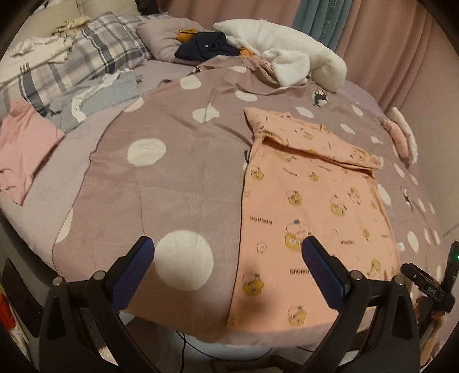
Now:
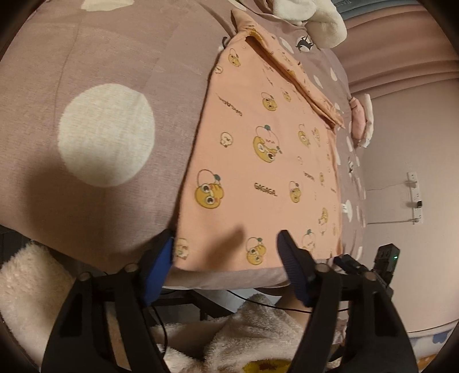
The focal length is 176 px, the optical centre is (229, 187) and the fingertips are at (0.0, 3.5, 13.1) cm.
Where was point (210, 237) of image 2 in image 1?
[257, 312]
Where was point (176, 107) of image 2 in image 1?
[222, 236]
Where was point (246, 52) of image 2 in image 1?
[266, 159]
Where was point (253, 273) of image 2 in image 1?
[300, 332]
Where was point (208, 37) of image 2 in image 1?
[232, 161]
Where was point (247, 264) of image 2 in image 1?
[290, 326]
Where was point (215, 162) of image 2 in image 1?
[254, 266]
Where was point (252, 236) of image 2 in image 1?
[292, 307]
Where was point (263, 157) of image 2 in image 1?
[296, 248]
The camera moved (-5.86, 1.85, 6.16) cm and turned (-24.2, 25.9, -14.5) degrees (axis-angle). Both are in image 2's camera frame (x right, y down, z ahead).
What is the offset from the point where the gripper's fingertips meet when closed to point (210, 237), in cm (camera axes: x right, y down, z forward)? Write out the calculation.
Match in image 1: (257, 312)
Lens distortion: significant, but it mostly cancels in the depth
Without the rotation = (257, 312) rotated by (24.2, -25.9, 14.5) degrees = (157, 219)
Disparity in x = 157 - 210 = -53 px
Pixels from centre = 157 - 229 = -72 px
Depth = (focal length * move right - pixels from centre * move ahead) / disparity = (176 * (-5.86) - (-72) * 6.16) / (-53) = (-1031.36 - (-443.52)) / (-53) = -587.84 / (-53) = 11.1 cm
Right of the camera = (x - centre x) * depth / focal length = (210 - 229) * 11.1 / 176 = -1.2 cm
Down from the camera = (y - centre y) * depth / focal length = (237 - 187) * 11.1 / 176 = 3.2 cm
Offset = (right, down, depth) - fingertips = (-1.2, 3.2, 11.1) - (0.0, 3.5, 13.1) = (-1.2, -0.3, -2.0) cm
Between the fingers? yes
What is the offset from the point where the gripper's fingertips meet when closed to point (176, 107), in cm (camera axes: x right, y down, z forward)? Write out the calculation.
Match in image 1: (222, 236)
Lens distortion: too large to triangulate
Estimated depth: about 11.2 cm
Right of the camera: about -3.8 cm
Down from the camera: about -5.7 cm
Offset = (right, down, depth) - fingertips = (-3.8, -5.7, 11.2) - (0.0, 3.5, 13.1) = (-3.8, -9.2, -1.9) cm
Between the fingers? no
